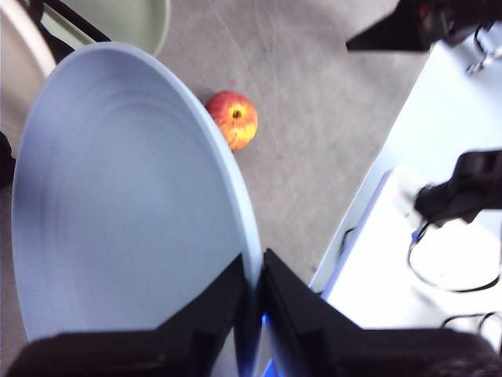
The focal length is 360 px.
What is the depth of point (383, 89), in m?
0.645
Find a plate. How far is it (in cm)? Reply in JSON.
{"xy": [133, 210], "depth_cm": 19.0}
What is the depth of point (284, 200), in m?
0.502
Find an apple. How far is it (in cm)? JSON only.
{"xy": [232, 111], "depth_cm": 42.8}
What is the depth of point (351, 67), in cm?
63.0
